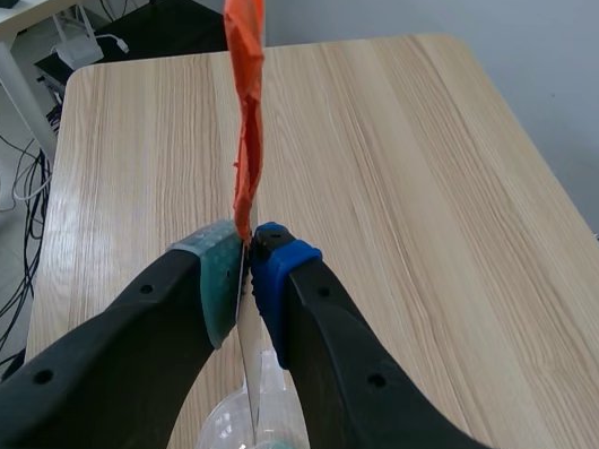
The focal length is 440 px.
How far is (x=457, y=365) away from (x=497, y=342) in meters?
0.050

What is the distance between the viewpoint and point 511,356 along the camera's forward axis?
41.6 cm

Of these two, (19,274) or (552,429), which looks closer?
(552,429)

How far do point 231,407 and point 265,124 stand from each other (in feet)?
1.215

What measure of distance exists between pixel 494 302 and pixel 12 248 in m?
1.452

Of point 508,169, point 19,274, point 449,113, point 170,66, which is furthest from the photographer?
point 19,274

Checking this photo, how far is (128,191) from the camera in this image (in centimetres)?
51.1

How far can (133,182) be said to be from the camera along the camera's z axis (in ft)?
1.704

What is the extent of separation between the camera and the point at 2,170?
1580 mm

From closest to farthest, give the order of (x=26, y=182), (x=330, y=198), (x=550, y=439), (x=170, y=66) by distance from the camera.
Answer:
1. (x=550, y=439)
2. (x=330, y=198)
3. (x=170, y=66)
4. (x=26, y=182)

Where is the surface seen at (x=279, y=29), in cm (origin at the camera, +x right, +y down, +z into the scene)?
(-6.7, -65.4, 148.5)

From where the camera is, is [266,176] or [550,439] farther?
[266,176]

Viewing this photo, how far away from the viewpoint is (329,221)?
1.632 ft

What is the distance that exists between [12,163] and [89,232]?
4.645 feet

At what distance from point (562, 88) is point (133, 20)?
1.119 m

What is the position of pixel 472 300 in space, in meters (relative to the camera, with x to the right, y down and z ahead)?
(0.175, 0.077, 0.448)

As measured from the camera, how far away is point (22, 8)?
74.4cm

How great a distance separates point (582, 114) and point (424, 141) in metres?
0.474

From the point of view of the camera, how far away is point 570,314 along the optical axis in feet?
1.453

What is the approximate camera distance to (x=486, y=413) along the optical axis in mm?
388

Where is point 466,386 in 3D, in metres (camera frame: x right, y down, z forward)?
(0.151, 0.147, 0.400)

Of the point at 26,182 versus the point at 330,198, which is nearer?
the point at 330,198

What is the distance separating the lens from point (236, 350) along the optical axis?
0.411 m
